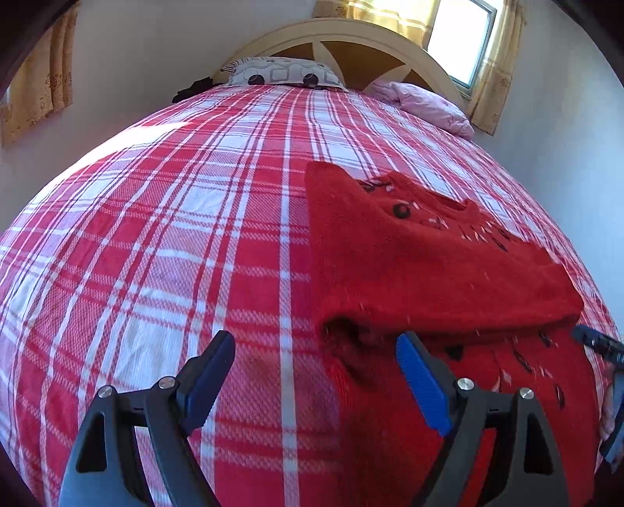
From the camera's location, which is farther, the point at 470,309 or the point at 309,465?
the point at 470,309

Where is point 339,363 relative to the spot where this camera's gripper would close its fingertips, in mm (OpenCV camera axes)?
(14, 15, -12)

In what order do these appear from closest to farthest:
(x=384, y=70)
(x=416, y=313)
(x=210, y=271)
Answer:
(x=416, y=313), (x=210, y=271), (x=384, y=70)

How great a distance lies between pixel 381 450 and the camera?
90mm

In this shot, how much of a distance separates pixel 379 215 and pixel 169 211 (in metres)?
0.19

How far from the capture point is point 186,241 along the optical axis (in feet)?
0.56

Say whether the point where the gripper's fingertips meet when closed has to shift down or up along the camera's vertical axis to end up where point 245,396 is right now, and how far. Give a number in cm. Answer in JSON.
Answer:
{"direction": "down", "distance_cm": 3.2}

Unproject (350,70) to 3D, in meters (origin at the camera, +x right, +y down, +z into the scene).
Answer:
(0.235, -1.275, 1.140)

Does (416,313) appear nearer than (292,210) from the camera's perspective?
Yes

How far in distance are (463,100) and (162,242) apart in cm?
198.5

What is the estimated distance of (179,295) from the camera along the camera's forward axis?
14.0 cm

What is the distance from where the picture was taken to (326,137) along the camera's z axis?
1.220 feet

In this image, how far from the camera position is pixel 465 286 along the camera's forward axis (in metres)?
0.17

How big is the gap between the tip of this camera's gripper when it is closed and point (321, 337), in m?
0.008

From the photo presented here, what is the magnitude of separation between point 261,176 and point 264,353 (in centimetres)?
20.2

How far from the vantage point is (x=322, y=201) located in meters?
0.18

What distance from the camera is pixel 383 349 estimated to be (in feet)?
0.43

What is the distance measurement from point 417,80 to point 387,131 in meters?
1.17

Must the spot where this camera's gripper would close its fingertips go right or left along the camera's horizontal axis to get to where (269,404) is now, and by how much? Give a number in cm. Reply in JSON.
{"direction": "left", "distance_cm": 2.3}

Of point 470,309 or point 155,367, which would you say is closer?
point 155,367

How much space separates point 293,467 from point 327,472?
18mm

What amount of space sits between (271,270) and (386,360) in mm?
99

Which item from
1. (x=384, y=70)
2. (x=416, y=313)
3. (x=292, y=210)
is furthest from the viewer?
(x=384, y=70)

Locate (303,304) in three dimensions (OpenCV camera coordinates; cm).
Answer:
(-0.7, 2.4, 15.6)

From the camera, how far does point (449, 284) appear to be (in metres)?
0.16

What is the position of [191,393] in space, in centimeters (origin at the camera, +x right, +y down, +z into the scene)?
(-4.0, 4.1, 6.4)

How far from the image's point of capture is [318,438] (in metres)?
0.10
